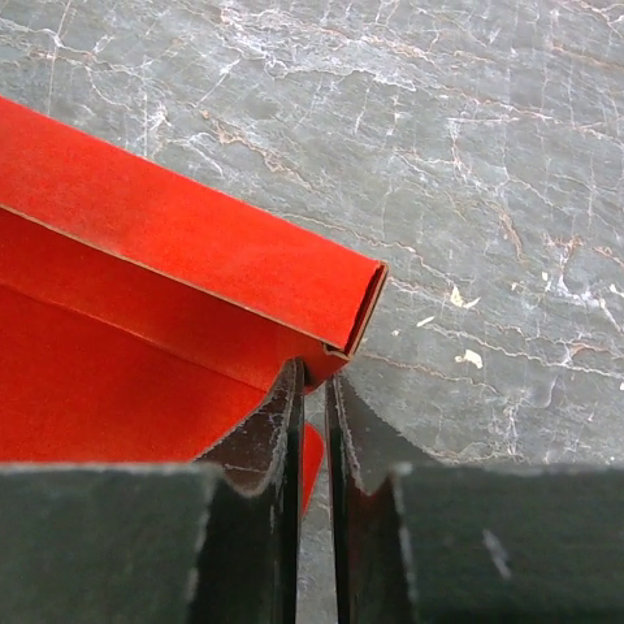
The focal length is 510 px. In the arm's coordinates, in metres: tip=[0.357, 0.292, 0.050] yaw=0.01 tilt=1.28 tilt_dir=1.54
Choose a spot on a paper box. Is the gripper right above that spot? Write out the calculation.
Paper box: at (122, 308)
Where the gripper would land: (313, 375)
Offset right in the image ≈ -0.062 m
Offset up in the image ≈ 0.028 m
Image right, in the arm's axes = (cos(yaw), sin(yaw)) = (cos(0.01), sin(0.01)) = (1.000, 0.010)
Image up, in the arm's axes = (-sin(yaw), cos(yaw)) = (-0.010, 1.000)
Move = offset right * image right + offset up * image up = -0.062 * (1.000, 0.010) + 0.028 * (-0.010, 1.000) = (-0.062, 0.027) m
Goal = tip + move = (0.357, 0.292) + (-0.062, 0.027) = (0.295, 0.319) m
Distance to move = sqrt((-0.062)^2 + 0.027^2) = 0.068 m
Lined up (within 0.02 m)? 0.068 >= 0.02, so no
